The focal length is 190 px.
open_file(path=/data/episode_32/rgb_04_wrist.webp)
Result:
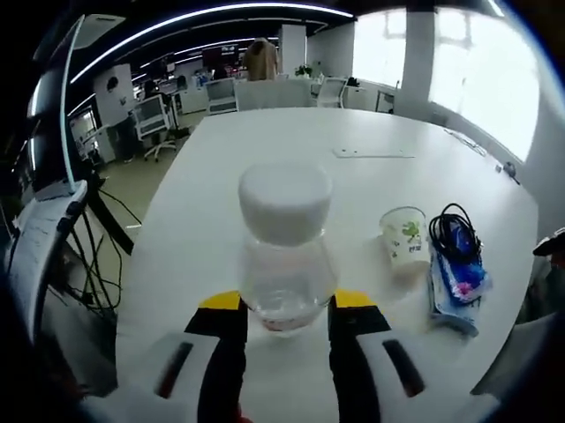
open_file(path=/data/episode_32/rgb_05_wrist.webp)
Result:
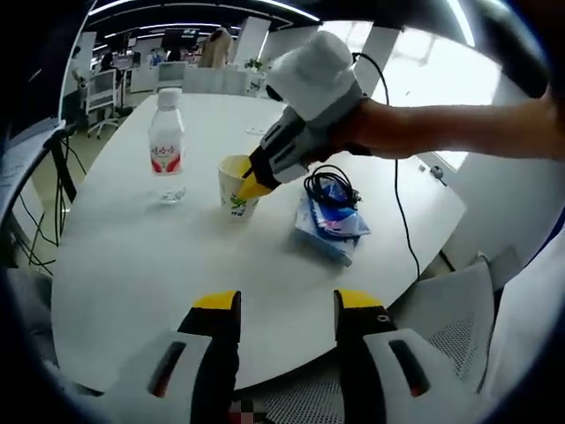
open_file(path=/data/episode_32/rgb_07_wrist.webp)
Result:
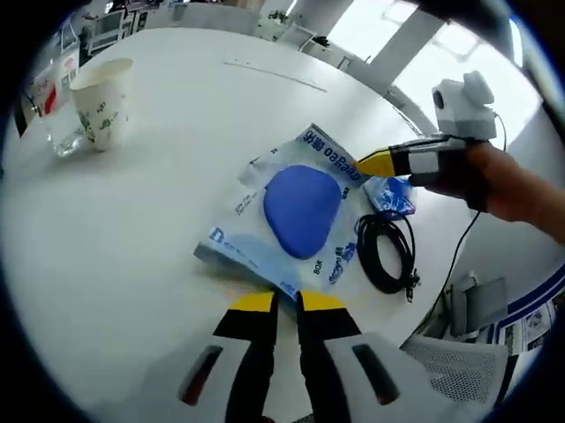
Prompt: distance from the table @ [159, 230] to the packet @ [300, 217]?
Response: 0.118 metres

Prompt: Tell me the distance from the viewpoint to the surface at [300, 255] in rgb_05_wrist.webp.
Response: 0.271 metres

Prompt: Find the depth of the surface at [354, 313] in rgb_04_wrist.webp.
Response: 0.070 metres

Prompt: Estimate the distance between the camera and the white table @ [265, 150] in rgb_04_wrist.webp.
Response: 0.475 metres

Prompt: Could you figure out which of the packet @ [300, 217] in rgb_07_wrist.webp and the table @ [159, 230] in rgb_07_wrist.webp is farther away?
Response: The packet

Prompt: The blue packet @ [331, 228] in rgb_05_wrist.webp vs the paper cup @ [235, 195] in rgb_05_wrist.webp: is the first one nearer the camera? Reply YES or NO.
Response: NO

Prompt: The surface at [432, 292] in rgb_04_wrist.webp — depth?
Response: 0.174 metres

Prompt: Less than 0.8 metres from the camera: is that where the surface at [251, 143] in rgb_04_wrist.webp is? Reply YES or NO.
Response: YES

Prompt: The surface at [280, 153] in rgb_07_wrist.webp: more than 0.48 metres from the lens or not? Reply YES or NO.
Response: NO

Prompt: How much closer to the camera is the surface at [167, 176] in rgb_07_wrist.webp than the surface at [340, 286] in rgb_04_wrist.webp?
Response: 0.069 metres

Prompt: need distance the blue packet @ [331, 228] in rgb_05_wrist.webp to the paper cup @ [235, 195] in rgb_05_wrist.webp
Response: 0.162 metres

